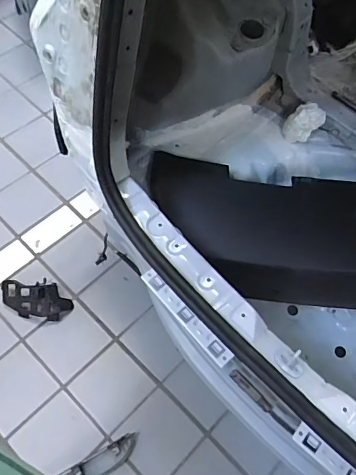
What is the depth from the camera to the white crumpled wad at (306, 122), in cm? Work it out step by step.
Opposite edges: (285, 140), (319, 106)
Real span across the view: about 13.3 cm
Apparent span = sqrt((319 - 285)^2 + (140 - 106)^2) = 48 px
Focal length: about 430 px
Depth = focal length * real span / apparent span = 430 * 13.3 / 48 = 119.1 cm
